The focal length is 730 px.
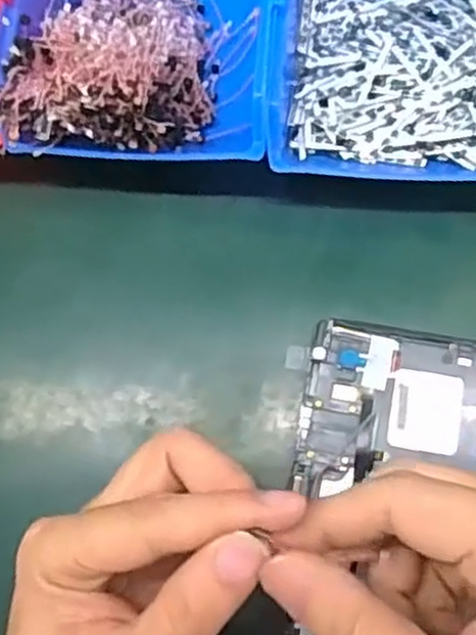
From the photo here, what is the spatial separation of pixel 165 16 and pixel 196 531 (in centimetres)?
27.3

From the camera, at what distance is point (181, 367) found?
1.158 feet

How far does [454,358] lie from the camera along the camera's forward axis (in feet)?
1.015

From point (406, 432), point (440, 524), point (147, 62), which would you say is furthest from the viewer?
point (147, 62)

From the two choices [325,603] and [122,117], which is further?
[122,117]

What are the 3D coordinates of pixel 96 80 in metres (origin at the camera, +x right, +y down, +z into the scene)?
(-0.061, -0.103, 0.320)

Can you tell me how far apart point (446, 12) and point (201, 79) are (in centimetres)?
13.1

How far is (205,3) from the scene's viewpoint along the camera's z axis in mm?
382

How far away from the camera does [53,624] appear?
0.782 feet

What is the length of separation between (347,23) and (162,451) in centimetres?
24.0

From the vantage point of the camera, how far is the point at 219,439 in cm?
33.9

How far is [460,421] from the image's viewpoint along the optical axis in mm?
304

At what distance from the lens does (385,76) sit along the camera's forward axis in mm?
347

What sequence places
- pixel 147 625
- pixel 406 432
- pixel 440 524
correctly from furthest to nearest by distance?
pixel 406 432
pixel 147 625
pixel 440 524

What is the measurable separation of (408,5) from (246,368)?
206 millimetres

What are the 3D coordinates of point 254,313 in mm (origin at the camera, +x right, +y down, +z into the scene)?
(8, -2, 354)

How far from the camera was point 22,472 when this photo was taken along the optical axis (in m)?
0.356

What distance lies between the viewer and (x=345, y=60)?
352 millimetres

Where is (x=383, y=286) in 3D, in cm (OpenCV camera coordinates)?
(6.9, -1.5, 34.3)

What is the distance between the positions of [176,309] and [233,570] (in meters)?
0.161

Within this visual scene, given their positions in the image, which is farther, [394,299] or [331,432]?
[394,299]

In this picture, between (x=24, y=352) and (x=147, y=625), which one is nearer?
(x=147, y=625)

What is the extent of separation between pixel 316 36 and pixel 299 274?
124mm
